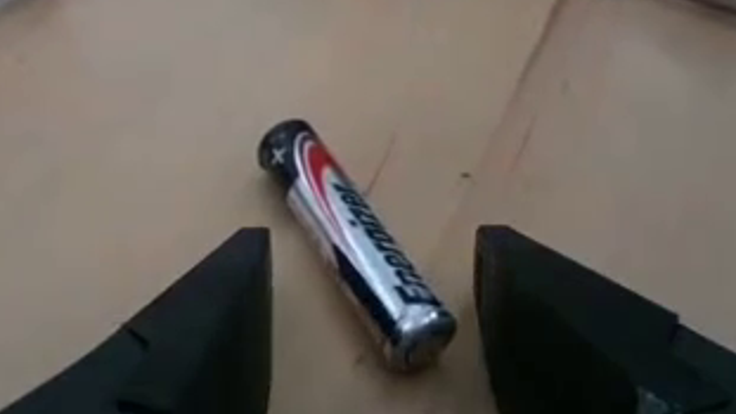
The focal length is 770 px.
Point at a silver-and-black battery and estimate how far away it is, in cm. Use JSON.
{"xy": [356, 244], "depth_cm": 11.1}
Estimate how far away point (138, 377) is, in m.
0.06
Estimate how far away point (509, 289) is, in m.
0.09
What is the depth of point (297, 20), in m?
0.17
